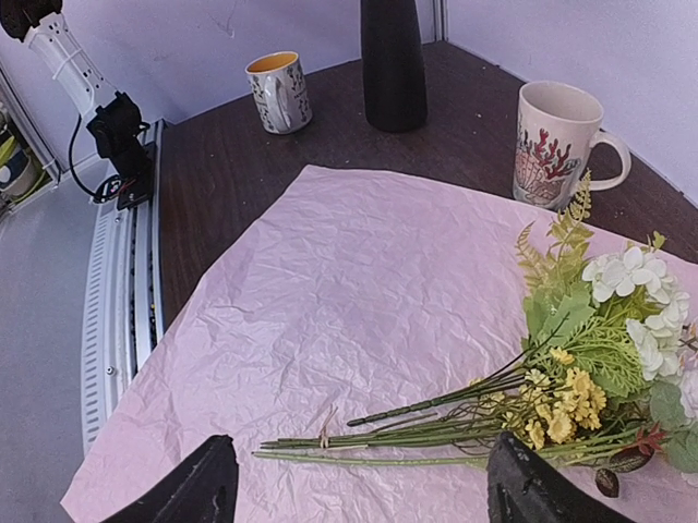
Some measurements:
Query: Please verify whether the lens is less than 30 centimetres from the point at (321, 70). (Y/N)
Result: N
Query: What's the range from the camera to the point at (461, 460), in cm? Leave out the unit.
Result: 24.7
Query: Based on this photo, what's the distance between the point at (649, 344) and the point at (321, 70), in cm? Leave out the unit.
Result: 78.0
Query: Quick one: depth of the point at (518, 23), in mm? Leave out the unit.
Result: 583
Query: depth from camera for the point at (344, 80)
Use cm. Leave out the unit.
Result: 69.6
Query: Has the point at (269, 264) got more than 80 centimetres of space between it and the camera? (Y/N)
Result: N
